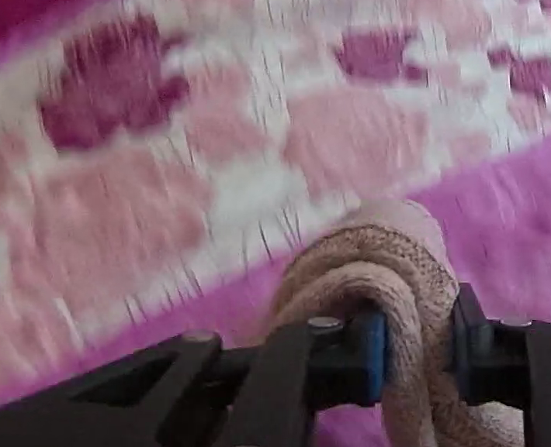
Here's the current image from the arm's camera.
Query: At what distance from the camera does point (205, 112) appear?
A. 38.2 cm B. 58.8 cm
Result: A.
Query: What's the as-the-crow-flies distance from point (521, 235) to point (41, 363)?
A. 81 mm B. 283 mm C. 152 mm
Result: B.
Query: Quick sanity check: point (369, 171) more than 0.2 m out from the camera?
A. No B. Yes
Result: B.
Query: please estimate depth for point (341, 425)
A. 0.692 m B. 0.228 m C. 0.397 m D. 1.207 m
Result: B.
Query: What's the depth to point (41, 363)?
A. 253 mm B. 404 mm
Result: A.
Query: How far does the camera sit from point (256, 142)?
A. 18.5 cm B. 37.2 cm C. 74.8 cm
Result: B.
